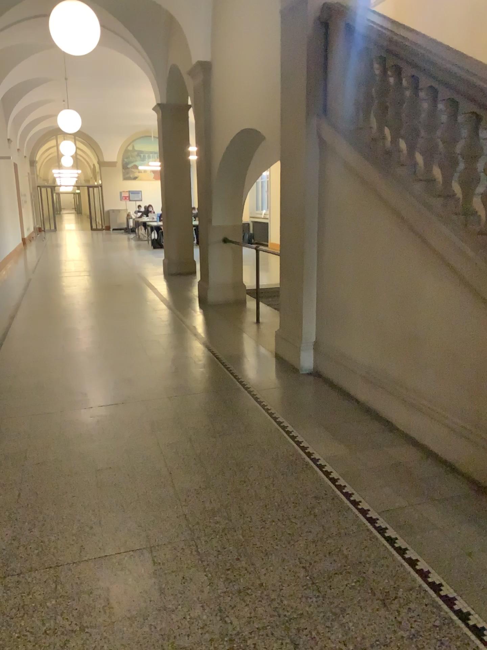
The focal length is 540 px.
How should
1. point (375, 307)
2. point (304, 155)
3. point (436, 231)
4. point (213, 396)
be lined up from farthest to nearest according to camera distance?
1. point (304, 155)
2. point (213, 396)
3. point (375, 307)
4. point (436, 231)

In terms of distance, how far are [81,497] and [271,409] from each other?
1568mm

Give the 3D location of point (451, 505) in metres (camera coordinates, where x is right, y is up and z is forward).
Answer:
(1.04, -0.93, 2.68)

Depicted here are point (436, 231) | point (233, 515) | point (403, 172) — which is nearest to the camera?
point (233, 515)

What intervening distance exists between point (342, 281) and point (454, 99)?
61.7 inches

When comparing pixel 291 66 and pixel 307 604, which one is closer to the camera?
pixel 307 604

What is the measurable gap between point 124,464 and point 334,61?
3247 mm

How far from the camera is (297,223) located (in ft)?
15.4

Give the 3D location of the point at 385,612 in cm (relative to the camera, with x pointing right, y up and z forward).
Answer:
(54, -110, 202)

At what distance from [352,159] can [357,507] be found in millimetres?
2422

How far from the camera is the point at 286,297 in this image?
4.90 metres

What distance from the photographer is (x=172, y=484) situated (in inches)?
115

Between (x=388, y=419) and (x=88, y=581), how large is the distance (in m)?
2.22

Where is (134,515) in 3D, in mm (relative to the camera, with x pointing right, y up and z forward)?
(-531, -970, 2641)

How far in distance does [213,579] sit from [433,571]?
91cm

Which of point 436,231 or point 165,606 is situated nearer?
point 165,606

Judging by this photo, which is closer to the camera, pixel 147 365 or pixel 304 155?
pixel 304 155

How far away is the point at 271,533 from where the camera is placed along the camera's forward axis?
2484 millimetres

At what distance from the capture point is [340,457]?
126 inches

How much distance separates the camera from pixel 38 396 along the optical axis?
13.9ft

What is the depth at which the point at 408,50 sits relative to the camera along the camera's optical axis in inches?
126

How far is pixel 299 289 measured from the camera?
471 centimetres

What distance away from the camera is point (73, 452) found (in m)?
3.31
